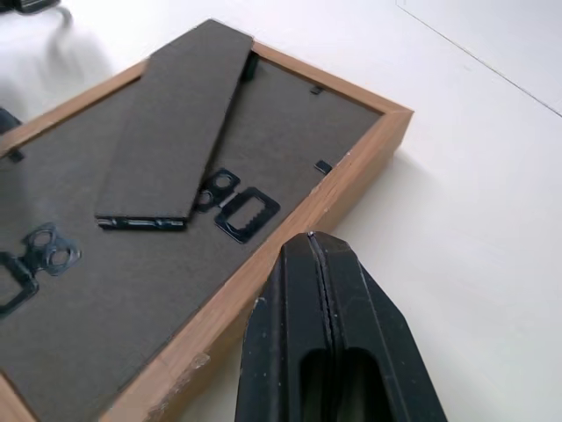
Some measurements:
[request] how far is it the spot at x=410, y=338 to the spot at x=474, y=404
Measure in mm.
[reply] It's about 74 millimeters.
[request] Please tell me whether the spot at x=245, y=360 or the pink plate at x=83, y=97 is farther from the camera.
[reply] There isn't a pink plate in this view.
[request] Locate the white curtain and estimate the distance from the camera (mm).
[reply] I don't see a white curtain.
